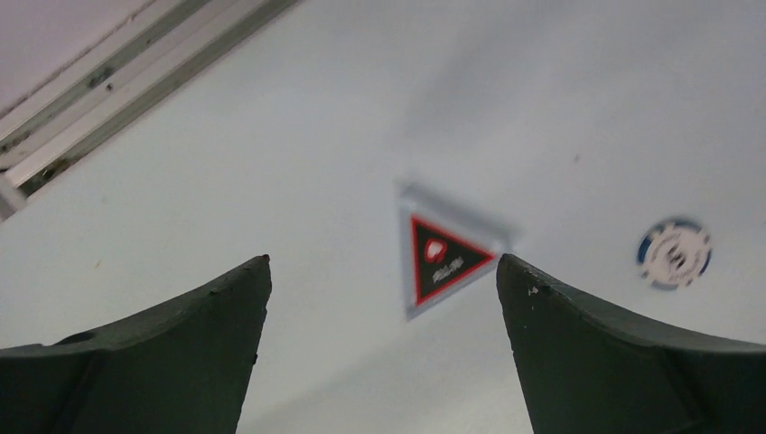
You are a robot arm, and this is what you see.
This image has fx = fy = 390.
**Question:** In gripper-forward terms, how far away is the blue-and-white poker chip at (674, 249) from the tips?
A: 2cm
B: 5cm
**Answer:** B: 5cm

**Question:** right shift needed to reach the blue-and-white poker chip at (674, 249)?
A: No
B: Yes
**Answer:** B: Yes

